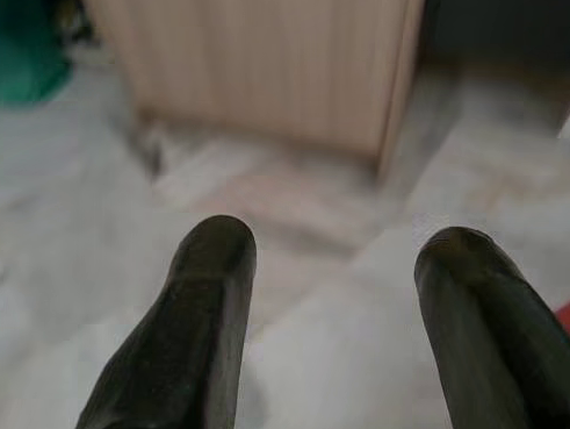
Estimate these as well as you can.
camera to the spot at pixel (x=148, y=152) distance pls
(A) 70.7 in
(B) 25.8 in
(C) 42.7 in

(C) 42.7 in

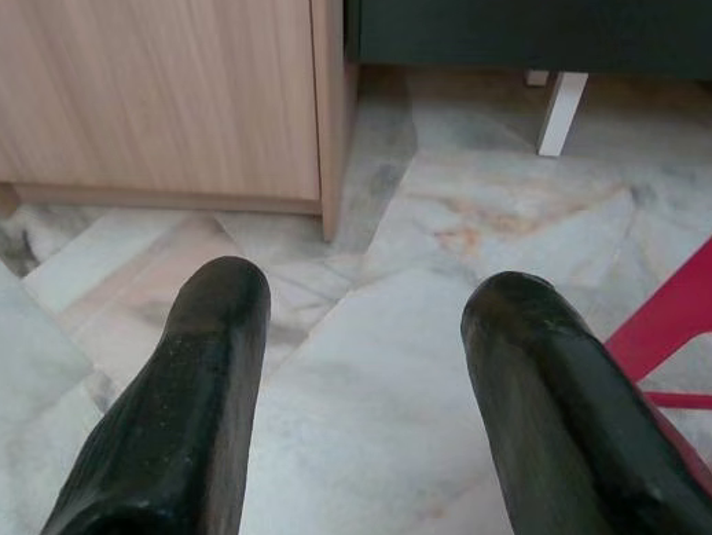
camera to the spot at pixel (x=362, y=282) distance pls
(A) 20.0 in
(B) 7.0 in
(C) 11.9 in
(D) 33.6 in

(D) 33.6 in

